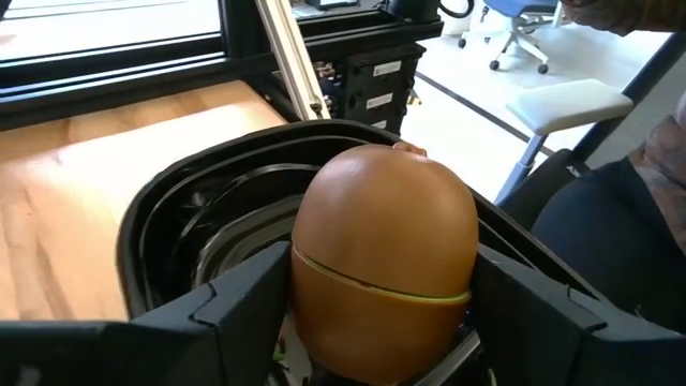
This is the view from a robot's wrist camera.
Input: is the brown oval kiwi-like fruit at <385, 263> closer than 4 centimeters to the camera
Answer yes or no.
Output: no
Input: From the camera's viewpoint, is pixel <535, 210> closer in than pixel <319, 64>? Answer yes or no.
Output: no
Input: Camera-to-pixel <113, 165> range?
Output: 24.1 centimeters
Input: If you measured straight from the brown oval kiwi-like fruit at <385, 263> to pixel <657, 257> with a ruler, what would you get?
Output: 56.0 centimeters
